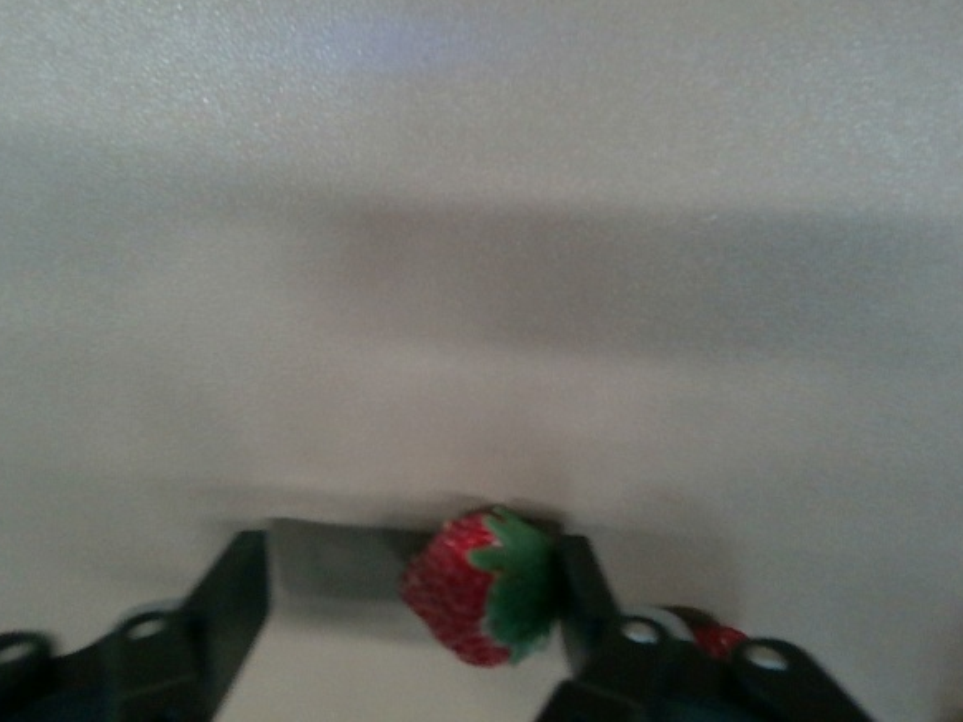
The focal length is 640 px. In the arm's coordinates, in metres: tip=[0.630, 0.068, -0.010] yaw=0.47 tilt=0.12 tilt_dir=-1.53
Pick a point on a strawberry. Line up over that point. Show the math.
Strawberry: at (482, 582)
Where the gripper would land: (417, 560)
Gap right in the picture ≈ 0.017 m
Gap up in the picture ≈ 0.012 m, ignoring height (the point only appears below the landing spot because of the viewpoint)
Picture right, in the arm's axes = (cos(yaw), sin(yaw)) = (cos(0.47), sin(0.47)) = (0.892, 0.453)
Picture up, in the arm's axes = (-sin(yaw), cos(yaw)) = (-0.453, 0.892)
Move = gap right × picture right + gap up × picture up = 0.017 × (0.892, 0.453) + 0.012 × (-0.453, 0.892) = (0.010, 0.018) m
Goal = tip + move = (0.630, 0.068) + (0.010, 0.018) = (0.640, 0.086) m
Length of the move = √(0.010² + 0.018²) = 0.021 m
Lined up before moving (within 0.02 m)? 0.021 ≥ 0.02, so no
